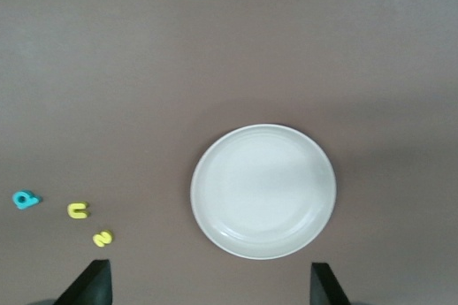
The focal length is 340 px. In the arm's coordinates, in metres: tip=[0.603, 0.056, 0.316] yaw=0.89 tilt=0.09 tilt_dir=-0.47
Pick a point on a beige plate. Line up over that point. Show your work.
Beige plate: pixel (263, 191)
Spot straight below the gripper: (222, 145)
Gap right in the picture ~ 0.058 m
Gap up in the picture ~ -0.071 m
Picture right, in the arm's axes = (cos(yaw), sin(yaw)) = (cos(0.89), sin(0.89)) = (0.629, 0.777)
Picture up, in the arm's axes = (-sin(yaw), cos(yaw)) = (-0.777, 0.629)
Move = gap right * picture right + gap up * picture up = 0.058 * (0.629, 0.777) + (-0.071) * (-0.777, 0.629) = (0.092, 0.000) m
New position = tip + move = (0.603, 0.056) + (0.092, 0.000) = (0.695, 0.056) m
Distance to move = sqrt(0.092**2 + 0.000**2) = 0.092 m
Lined up already (within 0.02 m)? 0.092 >= 0.02, so no
